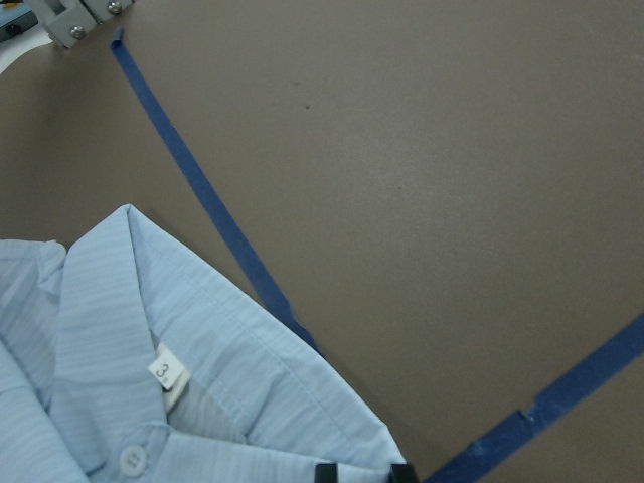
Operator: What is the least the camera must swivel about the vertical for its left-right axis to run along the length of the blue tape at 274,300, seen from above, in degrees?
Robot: 59 deg.
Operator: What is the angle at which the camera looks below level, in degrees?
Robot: 58 deg.
